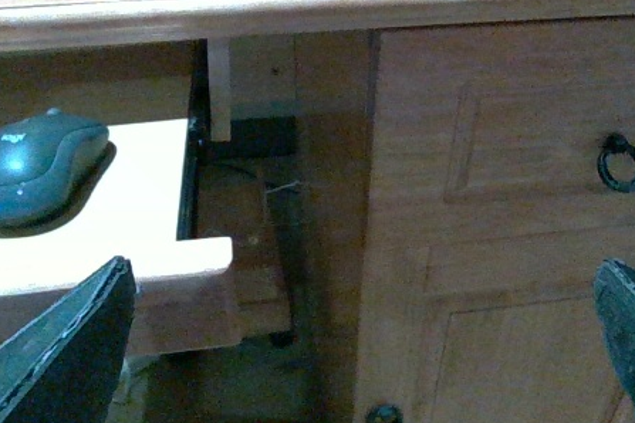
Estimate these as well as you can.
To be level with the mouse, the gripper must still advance fifteen centimetres.
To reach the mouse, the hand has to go left.
